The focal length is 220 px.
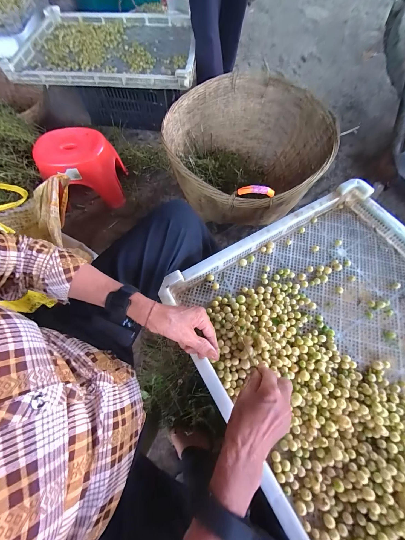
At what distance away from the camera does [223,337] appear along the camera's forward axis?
0.441 meters

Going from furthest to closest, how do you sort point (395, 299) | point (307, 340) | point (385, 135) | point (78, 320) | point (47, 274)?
1. point (385, 135)
2. point (395, 299)
3. point (307, 340)
4. point (78, 320)
5. point (47, 274)

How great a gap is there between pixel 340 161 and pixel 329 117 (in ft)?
2.082

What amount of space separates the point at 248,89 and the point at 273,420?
113.7cm

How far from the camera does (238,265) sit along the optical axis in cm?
52.5

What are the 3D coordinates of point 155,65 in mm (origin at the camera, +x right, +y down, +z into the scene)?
(-201, -879, 932)

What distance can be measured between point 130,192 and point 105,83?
17.27 inches

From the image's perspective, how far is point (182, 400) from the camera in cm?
63.4

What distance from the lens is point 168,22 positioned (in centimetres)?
106.7

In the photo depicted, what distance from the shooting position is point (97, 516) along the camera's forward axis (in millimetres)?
248

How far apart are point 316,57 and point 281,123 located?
1.239 m

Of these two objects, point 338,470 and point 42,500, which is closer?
point 42,500

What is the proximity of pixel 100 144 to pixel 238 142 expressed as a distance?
0.661 meters

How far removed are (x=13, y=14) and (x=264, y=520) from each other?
6.344 ft

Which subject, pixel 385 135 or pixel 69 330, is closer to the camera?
pixel 69 330

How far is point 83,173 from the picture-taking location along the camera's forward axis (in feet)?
2.818

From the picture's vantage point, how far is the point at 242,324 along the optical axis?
437 millimetres

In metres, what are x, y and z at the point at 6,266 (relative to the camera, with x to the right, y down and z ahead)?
(-0.260, -0.005, 0.287)

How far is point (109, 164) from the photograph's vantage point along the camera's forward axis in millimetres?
890

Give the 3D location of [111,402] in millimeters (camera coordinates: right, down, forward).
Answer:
(-121, 177, 288)

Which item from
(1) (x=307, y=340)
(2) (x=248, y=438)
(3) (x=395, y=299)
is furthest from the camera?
(3) (x=395, y=299)

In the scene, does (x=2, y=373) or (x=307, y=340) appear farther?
(x=307, y=340)

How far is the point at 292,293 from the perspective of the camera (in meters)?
0.493
